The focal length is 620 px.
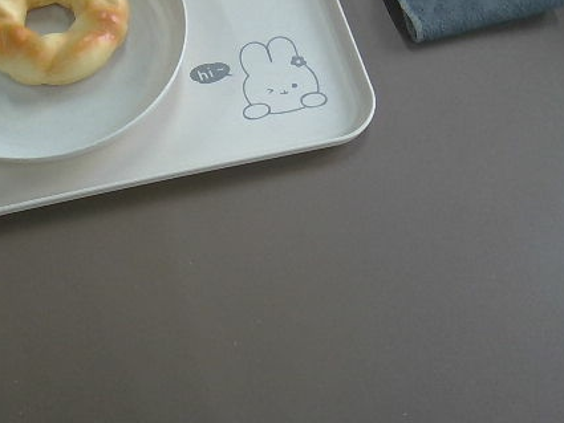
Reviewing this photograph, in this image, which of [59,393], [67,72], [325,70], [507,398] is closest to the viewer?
[59,393]

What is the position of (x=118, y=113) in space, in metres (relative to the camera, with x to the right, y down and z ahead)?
(-0.109, -0.065, 0.409)

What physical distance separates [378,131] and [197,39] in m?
0.15

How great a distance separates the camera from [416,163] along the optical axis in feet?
1.39

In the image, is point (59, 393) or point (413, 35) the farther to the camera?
point (413, 35)

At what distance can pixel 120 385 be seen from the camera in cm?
34.5

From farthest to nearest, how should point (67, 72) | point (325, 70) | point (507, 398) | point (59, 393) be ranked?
point (325, 70), point (67, 72), point (507, 398), point (59, 393)

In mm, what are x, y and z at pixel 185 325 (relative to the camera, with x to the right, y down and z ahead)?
(-58, 68, 363)

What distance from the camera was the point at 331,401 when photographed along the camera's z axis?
0.35 m

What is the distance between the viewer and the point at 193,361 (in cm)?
35.5

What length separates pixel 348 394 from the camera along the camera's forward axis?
0.35m

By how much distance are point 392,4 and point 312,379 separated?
0.29 m

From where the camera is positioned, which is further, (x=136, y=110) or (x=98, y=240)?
(x=136, y=110)

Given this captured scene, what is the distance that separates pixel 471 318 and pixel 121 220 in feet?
0.74

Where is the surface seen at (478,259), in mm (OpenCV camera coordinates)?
(124, 31, 399)

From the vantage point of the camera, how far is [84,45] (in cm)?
40.2

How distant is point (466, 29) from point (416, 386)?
262 millimetres

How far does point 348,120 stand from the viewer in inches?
16.94

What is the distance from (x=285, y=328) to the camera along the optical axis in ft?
1.21

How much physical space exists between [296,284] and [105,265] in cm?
11.8

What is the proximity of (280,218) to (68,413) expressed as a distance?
0.568ft

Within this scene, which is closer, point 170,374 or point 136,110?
point 170,374

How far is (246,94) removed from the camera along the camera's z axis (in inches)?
16.99
